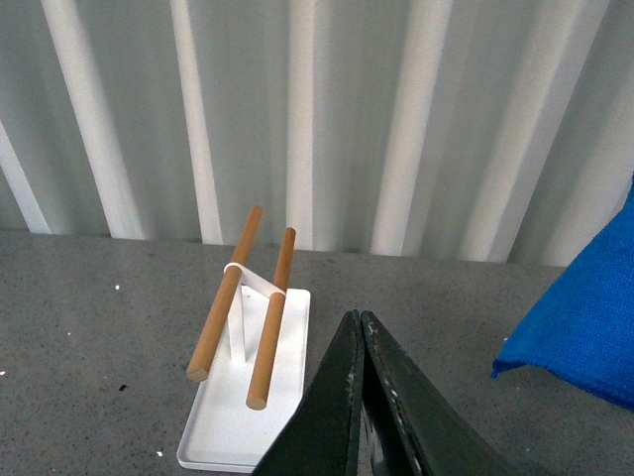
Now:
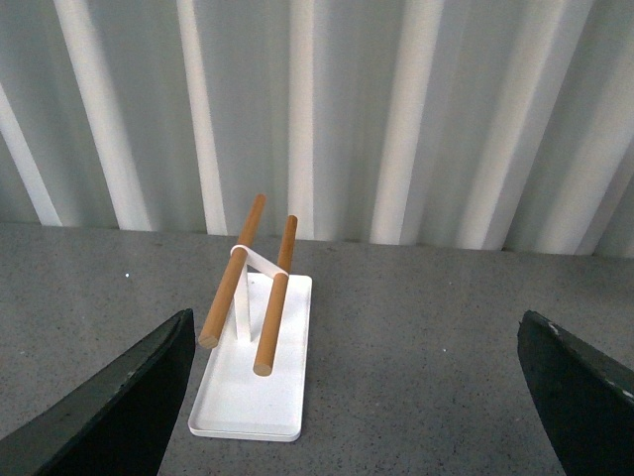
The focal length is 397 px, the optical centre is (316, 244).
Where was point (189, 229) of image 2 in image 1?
[183, 238]
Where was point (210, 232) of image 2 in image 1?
[205, 241]
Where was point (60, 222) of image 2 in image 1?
[49, 230]
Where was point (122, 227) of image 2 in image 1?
[113, 235]
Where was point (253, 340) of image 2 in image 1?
[247, 360]
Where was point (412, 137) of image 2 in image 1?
[416, 145]
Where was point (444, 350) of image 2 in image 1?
[448, 372]
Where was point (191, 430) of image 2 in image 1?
[180, 463]
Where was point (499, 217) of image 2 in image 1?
[505, 229]
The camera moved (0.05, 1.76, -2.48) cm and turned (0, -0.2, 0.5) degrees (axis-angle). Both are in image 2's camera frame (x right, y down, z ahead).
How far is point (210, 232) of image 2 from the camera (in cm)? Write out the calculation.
Match in image 1: (205, 241)
Lens distortion: small
Corrected for the turn = (205, 241) rotated by (0, 0.2, -0.5) degrees = (206, 242)
Disparity in y = 242 − 232 = 10 px
Pixels from centre = 242 − 244 = -2 px
Depth = (focal length × move down − pixels from centre × move ahead) ÷ disparity = (397 × 1.76 − (-2) × (-2.48)) ÷ 10 = (698.72 − 4.96) ÷ 10 = 693.76 ÷ 10 = 69.4 cm
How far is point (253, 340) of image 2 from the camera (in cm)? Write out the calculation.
Match in image 1: (247, 360)
Lens distortion: small
Corrected for the turn = (247, 360) rotated by (0, 0.2, -0.5) degrees = (249, 361)
Disparity in y = 361 − 340 = 21 px
Pixels from centre = 361 − 244 = 117 px
Depth = (focal length × move down − pixels from centre × move ahead) ÷ disparity = (397 × 1.76 − 117 × (-2.48)) ÷ 21 = (698.72 − (-290.16)) ÷ 21 = 988.88 ÷ 21 = 47.1 cm
